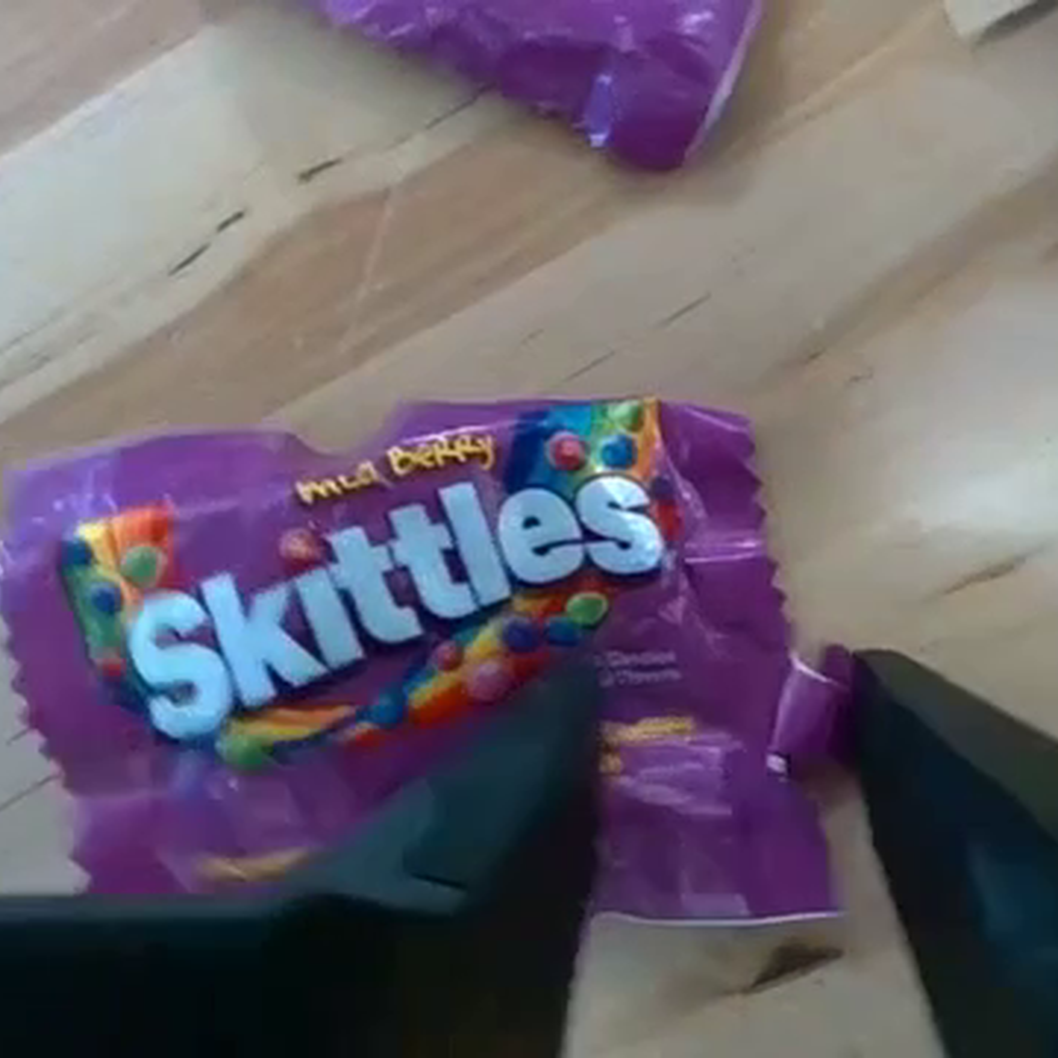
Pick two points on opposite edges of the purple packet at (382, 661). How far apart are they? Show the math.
Real span ~ 8.7 cm
Edges: (13, 661), (792, 661)
Apparent span = 792 - 13 = 779 px
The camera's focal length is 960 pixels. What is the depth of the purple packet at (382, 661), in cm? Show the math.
Depth = focal length * real span / apparent span = 960 * 8.7 / 779 = 10.7 cm
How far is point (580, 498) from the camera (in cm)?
9.8
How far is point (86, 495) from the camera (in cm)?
10.7
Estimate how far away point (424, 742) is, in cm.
10.3
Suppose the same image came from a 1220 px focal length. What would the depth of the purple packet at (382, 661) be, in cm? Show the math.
Depth = focal length * real span / apparent span = 1220 * 8.7 / 779 = 13.6 cm
